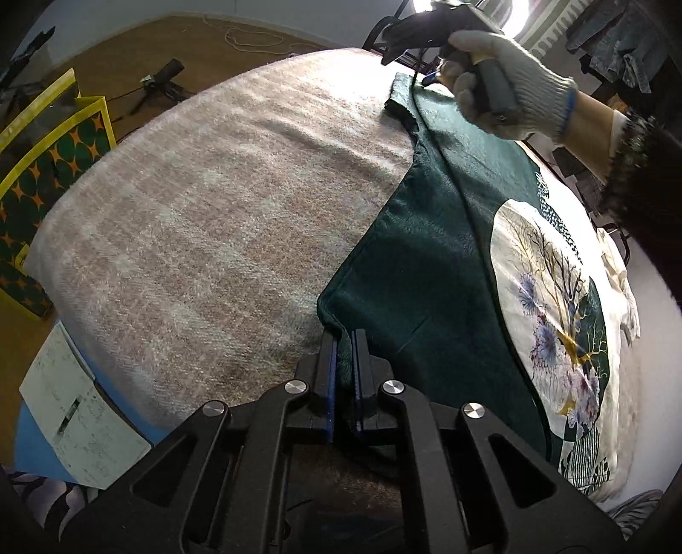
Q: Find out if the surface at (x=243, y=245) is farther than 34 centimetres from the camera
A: no
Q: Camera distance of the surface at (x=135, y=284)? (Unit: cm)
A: 10.9 centimetres
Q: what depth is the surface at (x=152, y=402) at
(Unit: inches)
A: 3.5 inches
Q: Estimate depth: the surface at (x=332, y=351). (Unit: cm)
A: 10.7 centimetres
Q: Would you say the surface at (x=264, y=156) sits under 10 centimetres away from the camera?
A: no
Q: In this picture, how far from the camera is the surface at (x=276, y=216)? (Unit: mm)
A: 152 millimetres
